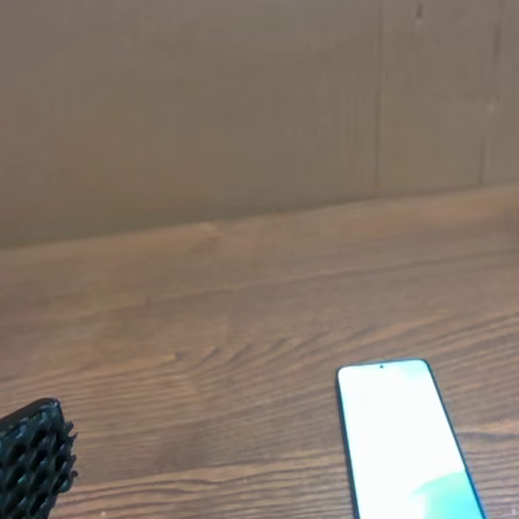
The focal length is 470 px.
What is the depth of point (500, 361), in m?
0.384
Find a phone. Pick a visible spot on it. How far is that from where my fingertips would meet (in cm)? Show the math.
Where the fingertips would meet: at (289, 426), depth ≈ 9.5 cm
Phone: at (410, 470), depth ≈ 30.2 cm
Forward = object depth - fingertip depth = 30.2 - 9.5 = 20.7 cm
Right of the fingertips ≈ 7.6 cm
Down from the fingertips ≈ 10.2 cm
Total distance = √(forward² + right² + down²) = √(20.7² + 7.6² + 10.2²) = 24.3 cm
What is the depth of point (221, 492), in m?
0.311
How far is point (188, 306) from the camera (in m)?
0.486
